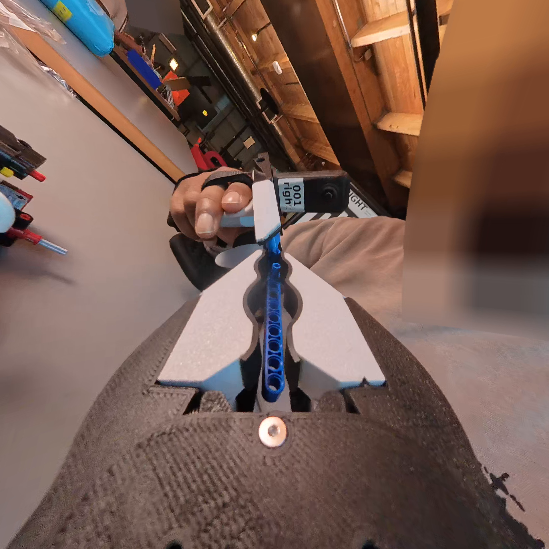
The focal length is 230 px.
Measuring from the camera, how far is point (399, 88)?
3349 mm

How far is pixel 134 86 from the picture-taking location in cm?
112.9

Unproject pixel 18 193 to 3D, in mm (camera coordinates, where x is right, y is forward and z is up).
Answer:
(-171, 154, 54)

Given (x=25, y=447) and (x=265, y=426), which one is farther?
(x=25, y=447)

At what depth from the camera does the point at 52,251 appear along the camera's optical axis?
17.3 centimetres

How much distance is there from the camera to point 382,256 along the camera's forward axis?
328 mm

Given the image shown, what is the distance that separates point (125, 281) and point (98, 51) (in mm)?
977

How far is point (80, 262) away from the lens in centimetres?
18.6

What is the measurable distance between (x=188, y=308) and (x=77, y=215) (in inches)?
8.51

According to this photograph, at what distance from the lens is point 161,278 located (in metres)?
0.26

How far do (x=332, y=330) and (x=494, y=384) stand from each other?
0.714ft

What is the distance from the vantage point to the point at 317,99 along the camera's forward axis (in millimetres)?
3797

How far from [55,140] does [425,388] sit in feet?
1.40

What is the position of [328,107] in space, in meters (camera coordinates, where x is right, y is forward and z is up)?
(0.897, 3.855, 2.793)

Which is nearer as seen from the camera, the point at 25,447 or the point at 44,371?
the point at 25,447

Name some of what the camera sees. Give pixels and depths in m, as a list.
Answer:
- blue holed beam (274, 335): 0.105 m

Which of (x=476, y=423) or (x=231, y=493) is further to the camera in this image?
(x=476, y=423)

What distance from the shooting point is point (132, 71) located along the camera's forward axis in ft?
6.60
